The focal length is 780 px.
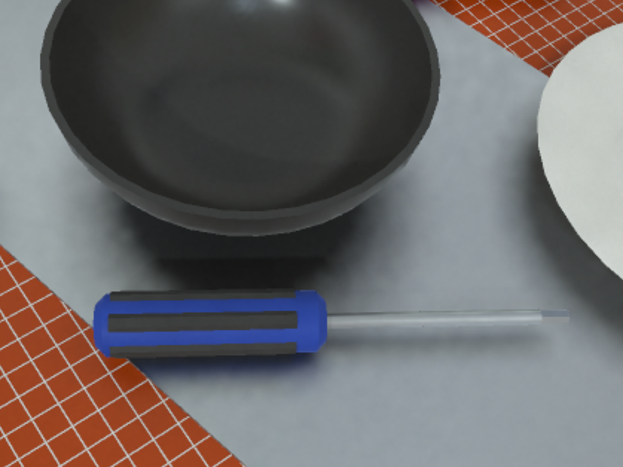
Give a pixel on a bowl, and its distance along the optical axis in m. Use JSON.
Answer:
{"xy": [240, 78], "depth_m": 0.320}

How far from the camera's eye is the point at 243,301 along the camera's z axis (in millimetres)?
247

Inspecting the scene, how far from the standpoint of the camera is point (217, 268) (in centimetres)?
27.7

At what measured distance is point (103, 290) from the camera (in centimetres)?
26.8

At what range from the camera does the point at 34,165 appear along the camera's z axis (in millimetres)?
293

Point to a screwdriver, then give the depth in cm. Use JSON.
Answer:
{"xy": [256, 321], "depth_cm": 24.3}

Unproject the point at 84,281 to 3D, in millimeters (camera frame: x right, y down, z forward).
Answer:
(-78, 17, 269)

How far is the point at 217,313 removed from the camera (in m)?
0.244

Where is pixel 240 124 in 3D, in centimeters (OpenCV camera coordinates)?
(-2.8, -4.2, 30.7)

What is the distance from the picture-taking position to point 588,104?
1.043ft

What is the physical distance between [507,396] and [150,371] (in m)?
0.119

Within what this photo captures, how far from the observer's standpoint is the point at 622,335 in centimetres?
27.6

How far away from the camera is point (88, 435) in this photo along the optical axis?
243mm
